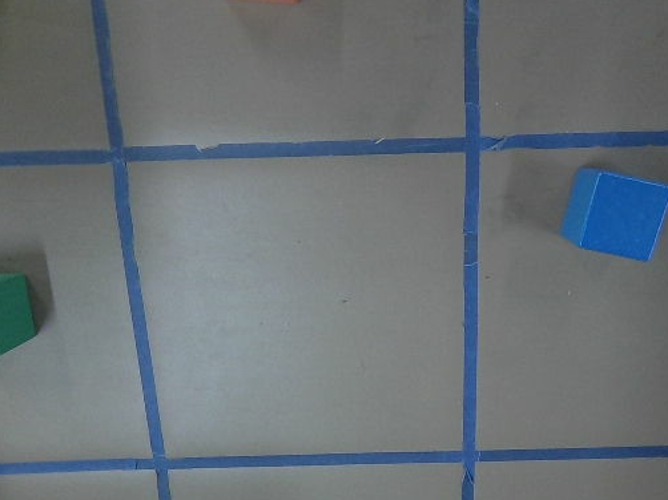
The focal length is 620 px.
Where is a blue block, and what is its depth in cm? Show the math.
Pixel: (618, 216)
Edge pixels: (568, 203), (661, 225)
Apparent size = sqrt((661 - 568)^2 + (225 - 203)^2) = 96 px
Physical size ≈ 6.4 cm
Distance = focal length * physical size / apparent size = 620 * 6.4 / 96 = 41.3 cm
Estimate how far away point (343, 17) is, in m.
0.405
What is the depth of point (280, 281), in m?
0.453
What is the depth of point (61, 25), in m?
0.406
